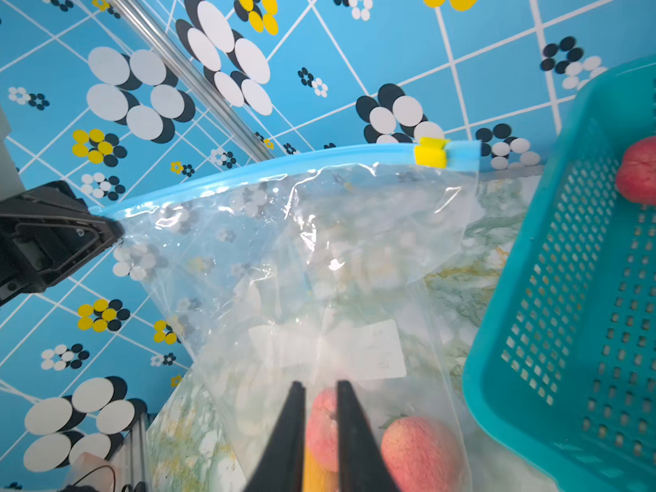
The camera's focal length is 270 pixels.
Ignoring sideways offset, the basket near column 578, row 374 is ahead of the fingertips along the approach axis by 9.9 cm.
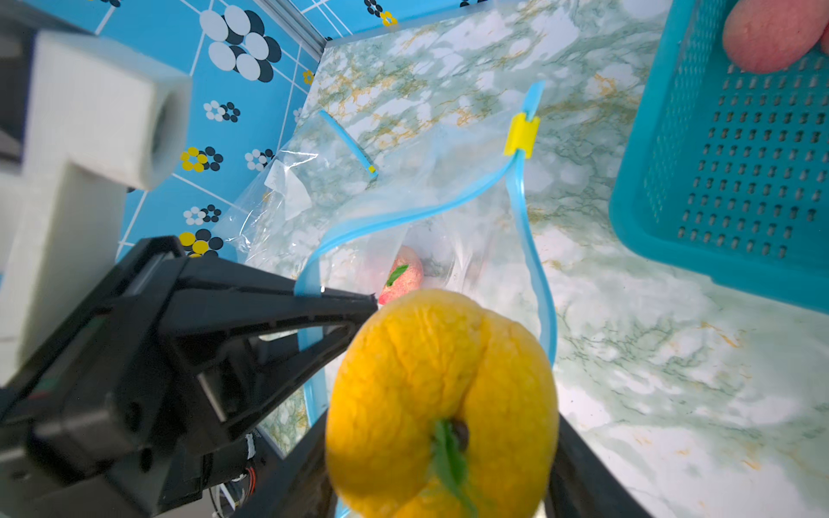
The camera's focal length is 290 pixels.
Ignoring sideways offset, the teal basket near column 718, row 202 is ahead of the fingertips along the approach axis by 18.6 cm.
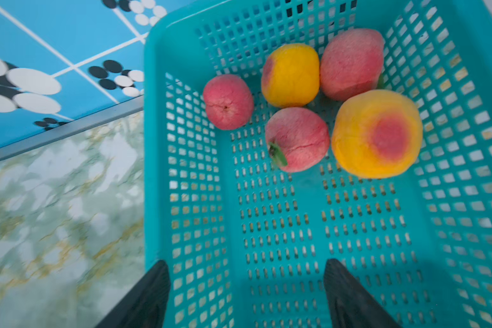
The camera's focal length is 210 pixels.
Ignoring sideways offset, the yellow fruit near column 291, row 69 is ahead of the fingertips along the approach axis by 16.3 cm.
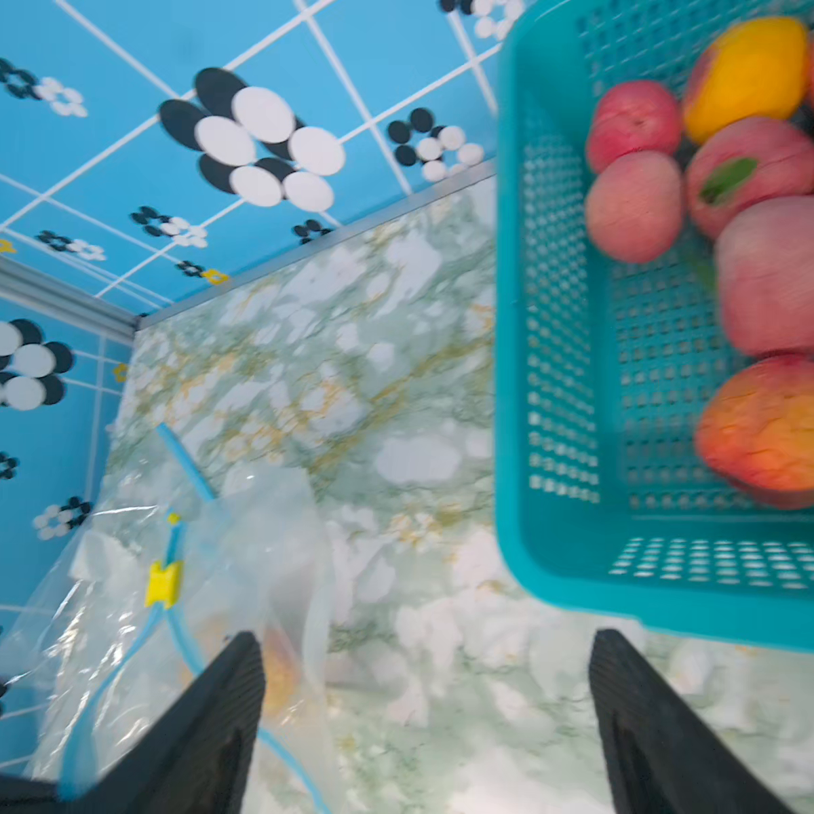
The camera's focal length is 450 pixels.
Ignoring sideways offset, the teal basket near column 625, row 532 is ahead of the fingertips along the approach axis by 14.5 cm.
